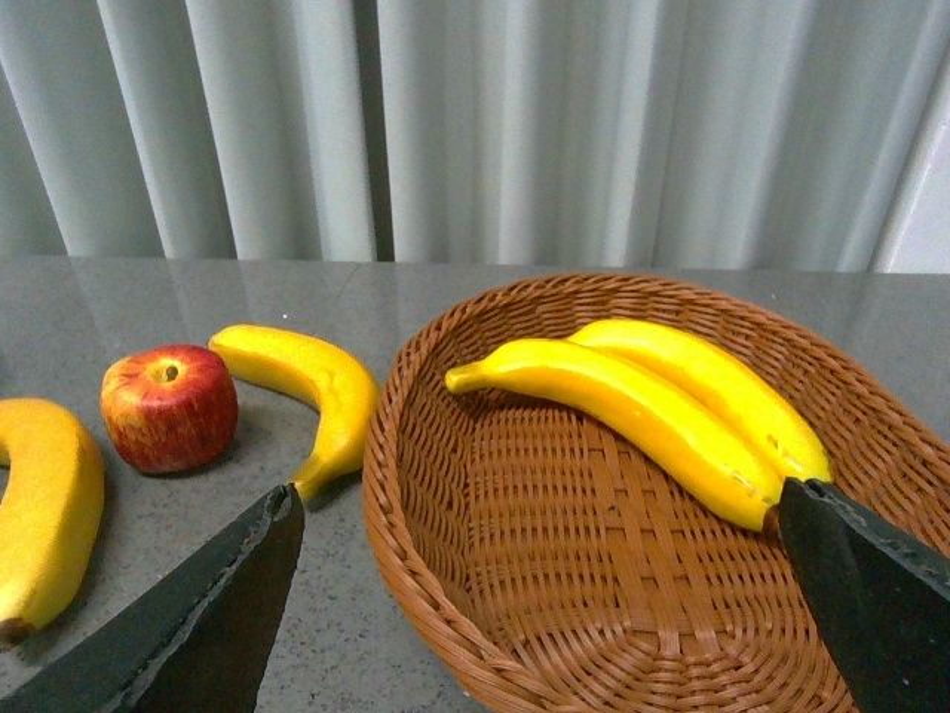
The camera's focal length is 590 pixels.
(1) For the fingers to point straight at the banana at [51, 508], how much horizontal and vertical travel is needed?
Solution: left: 20.6 centimetres, down: 12.5 centimetres
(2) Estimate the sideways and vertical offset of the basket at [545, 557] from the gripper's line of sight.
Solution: right: 2.4 centimetres, down: 14.8 centimetres
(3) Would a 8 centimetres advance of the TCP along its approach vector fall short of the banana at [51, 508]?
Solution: yes
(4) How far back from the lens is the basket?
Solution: roughly 27.7 centimetres
